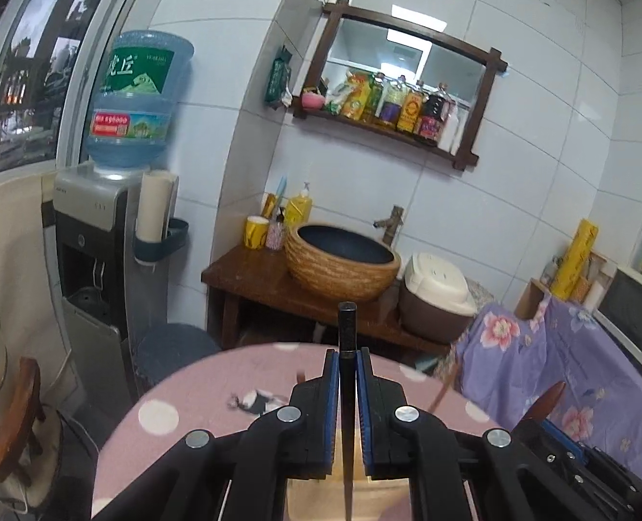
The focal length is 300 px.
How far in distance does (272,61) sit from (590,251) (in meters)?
1.413

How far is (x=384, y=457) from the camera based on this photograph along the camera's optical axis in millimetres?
63

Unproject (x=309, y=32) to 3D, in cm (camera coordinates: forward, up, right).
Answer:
(92.5, 91.4, -7.0)

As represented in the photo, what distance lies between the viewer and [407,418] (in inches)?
2.93

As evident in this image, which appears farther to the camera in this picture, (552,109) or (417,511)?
(552,109)

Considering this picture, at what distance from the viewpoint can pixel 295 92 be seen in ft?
3.514

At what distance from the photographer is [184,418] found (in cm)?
39.5

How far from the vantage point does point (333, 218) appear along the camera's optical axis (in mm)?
1225

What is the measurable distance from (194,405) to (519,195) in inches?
53.41

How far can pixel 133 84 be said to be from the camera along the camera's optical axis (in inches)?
20.98

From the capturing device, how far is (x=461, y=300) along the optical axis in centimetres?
75.1

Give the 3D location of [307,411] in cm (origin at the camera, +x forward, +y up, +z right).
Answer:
(7.9, -4.4, -0.5)

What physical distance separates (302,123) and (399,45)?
53.1 cm

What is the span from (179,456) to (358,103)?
1132 millimetres

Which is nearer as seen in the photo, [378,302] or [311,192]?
[378,302]

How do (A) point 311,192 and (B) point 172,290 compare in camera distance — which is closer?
(B) point 172,290

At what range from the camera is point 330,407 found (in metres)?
0.080
